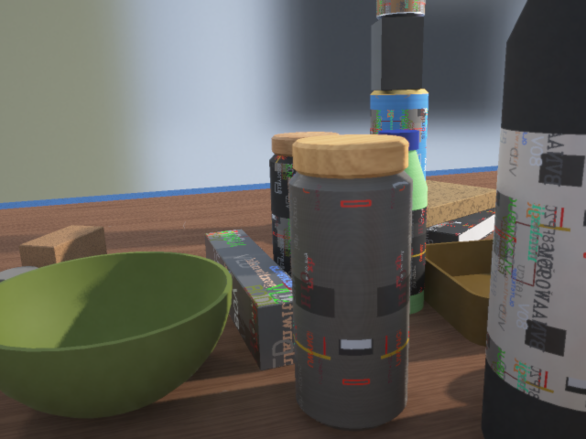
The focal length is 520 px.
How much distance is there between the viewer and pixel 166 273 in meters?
0.363

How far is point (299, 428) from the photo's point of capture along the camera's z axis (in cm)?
26.6

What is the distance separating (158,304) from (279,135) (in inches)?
6.41

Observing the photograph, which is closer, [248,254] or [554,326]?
[554,326]

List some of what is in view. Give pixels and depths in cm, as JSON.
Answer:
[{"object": "bowl", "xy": [108, 315], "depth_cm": 35.7}, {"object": "box", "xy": [397, 53], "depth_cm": 56.4}, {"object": "jar", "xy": [351, 277], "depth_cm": 23.6}]

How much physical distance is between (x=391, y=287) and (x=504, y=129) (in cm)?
8.6

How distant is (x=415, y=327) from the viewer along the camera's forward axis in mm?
372

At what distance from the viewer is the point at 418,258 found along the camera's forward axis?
38.7cm

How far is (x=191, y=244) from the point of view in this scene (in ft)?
1.951

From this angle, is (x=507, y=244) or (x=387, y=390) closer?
(x=507, y=244)

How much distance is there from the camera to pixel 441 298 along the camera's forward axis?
387 mm

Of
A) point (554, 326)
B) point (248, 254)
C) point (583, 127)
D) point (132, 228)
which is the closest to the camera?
point (583, 127)

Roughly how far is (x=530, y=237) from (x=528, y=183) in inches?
0.86

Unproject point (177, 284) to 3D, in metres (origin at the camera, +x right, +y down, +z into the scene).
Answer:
(-0.081, 0.046, 0.360)

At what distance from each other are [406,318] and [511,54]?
0.425 feet

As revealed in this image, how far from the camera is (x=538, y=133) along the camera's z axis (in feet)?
0.649

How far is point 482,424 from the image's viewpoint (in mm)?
259

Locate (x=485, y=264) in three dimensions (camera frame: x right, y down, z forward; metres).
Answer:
(0.173, 0.041, 0.464)
